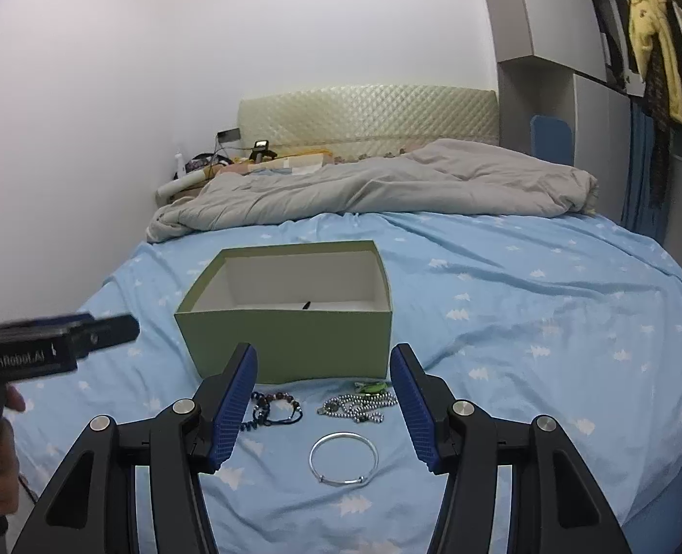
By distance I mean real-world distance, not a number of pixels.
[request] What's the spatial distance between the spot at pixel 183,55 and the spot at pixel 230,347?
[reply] about 222cm
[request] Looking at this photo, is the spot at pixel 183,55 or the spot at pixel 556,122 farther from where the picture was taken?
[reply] the spot at pixel 183,55
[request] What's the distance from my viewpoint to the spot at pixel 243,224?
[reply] about 83cm
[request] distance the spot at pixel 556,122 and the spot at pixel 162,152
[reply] about 239cm
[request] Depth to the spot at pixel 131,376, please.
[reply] about 33cm
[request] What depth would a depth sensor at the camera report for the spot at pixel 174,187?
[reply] about 146cm
